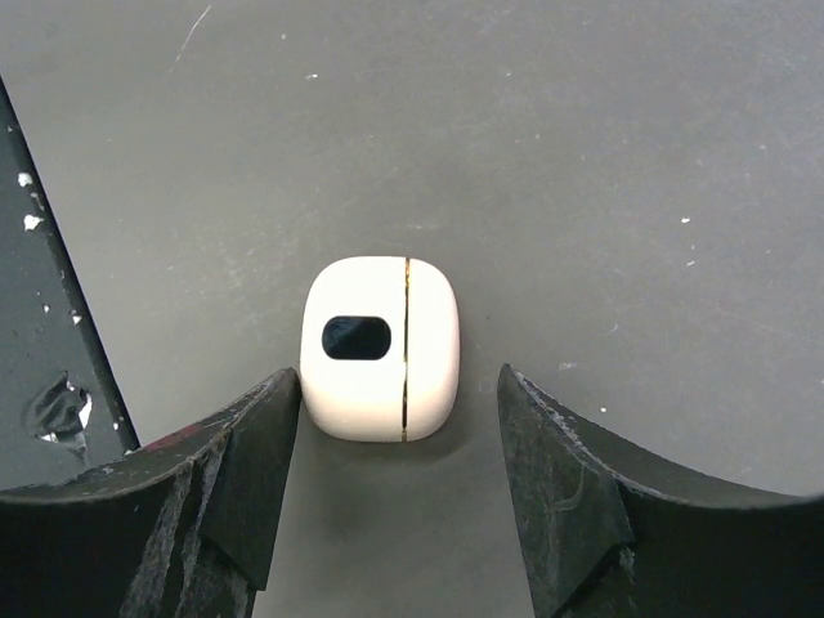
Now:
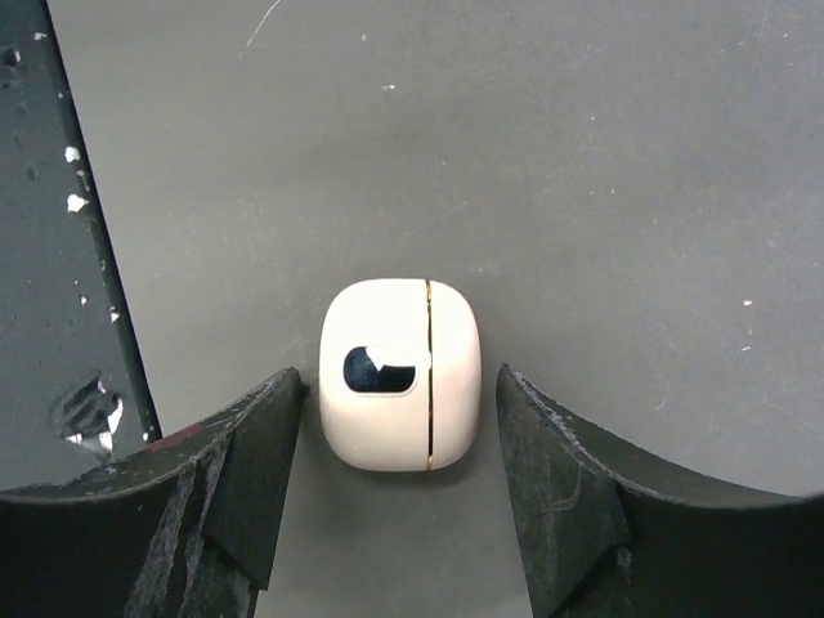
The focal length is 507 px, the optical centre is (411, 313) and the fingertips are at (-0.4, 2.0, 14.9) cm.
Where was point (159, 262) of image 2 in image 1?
[114, 264]
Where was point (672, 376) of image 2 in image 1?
[622, 299]
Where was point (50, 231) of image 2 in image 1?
[10, 249]
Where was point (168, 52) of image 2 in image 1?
[104, 77]
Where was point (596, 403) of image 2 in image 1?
[551, 335]
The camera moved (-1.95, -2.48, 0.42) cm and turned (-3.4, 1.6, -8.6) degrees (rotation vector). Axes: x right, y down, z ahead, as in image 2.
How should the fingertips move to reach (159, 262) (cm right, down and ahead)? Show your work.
Match in image 1: (114, 264)
Lens distortion: small
Without the rotation = (114, 264) rotated by (3.4, -1.6, 8.6) degrees = (105, 186)
Shift in y = 186 - 262 = -76 px
Pixels from centre = 186 - 313 = -127 px
Depth = (focal length * move down - pixels from centre * move ahead) / shift = (507 * (-2.48) - (-127) * 0.42) / (-76) = (-1257.36 - (-53.34)) / (-76) = -1204.02 / (-76) = 15.8 cm
Right of the camera = (x - centre x) * depth / focal length = (159 - 411) * 15.8 / 507 = -7.9 cm
Down from the camera = (y - centre y) * depth / focal length = (262 - 313) * 15.8 / 507 = -1.6 cm
From the fingertips = (right, down, depth) - fingertips = (-7.9, -1.6, 15.8) - (-0.4, 2.0, 14.9) = (-7.5, -3.6, 0.9) cm
If I closed now, would that point be between the fingertips? no
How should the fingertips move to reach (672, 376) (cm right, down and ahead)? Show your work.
Match in image 1: (622, 299)
Lens distortion: small
Without the rotation = (622, 299) rotated by (3.4, -1.6, 8.6) degrees = (608, 300)
Shift in y = 300 - 376 = -76 px
Pixels from centre = 300 - 313 = -13 px
Depth = (focal length * move down - pixels from centre * move ahead) / shift = (507 * (-2.48) - (-13) * 0.42) / (-76) = (-1257.36 - (-5.46)) / (-76) = -1251.9 / (-76) = 16.5 cm
Right of the camera = (x - centre x) * depth / focal length = (672 - 411) * 16.5 / 507 = 8.5 cm
Down from the camera = (y - centre y) * depth / focal length = (376 - 313) * 16.5 / 507 = 2.1 cm
From the fingertips = (right, down, depth) - fingertips = (8.5, 2.1, 16.5) - (-0.4, 2.0, 14.9) = (8.9, 0.1, 1.6) cm
If I closed now, would that point be between the fingertips? no
